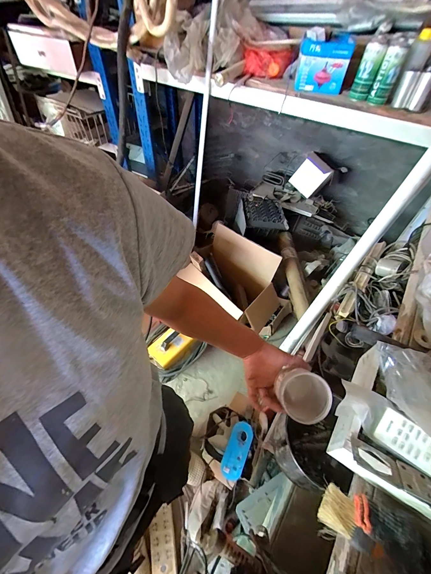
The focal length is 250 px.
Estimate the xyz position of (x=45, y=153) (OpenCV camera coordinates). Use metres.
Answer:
(-0.099, -0.078, 0.148)

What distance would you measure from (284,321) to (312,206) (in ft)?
2.372

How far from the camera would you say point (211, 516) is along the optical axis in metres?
0.977

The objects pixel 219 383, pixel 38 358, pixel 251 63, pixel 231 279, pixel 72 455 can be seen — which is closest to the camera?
pixel 38 358

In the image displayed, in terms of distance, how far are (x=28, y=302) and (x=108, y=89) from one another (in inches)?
64.23

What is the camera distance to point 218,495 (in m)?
0.989

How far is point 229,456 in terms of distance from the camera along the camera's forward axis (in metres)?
0.899

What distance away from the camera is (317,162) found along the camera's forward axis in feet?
4.708

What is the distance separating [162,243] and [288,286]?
130.0 cm

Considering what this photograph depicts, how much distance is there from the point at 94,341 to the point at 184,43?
1.238 m

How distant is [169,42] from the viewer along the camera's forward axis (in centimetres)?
95.7

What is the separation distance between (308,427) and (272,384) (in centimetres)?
23.8

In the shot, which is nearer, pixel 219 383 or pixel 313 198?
pixel 219 383

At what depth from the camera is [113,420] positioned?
0.662 feet

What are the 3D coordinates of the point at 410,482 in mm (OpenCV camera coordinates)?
(229, 230, 299)

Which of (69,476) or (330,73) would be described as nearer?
(69,476)

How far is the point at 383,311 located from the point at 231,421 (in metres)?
0.671

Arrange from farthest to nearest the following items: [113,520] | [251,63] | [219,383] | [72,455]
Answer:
[219,383] > [251,63] > [113,520] > [72,455]

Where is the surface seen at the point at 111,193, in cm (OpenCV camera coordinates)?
(-6.8, -6.1, 16.7)

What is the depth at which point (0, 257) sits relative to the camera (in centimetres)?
13.2

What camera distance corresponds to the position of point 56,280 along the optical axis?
158mm

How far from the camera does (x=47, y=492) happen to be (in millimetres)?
174

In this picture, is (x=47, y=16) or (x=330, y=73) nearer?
(x=330, y=73)
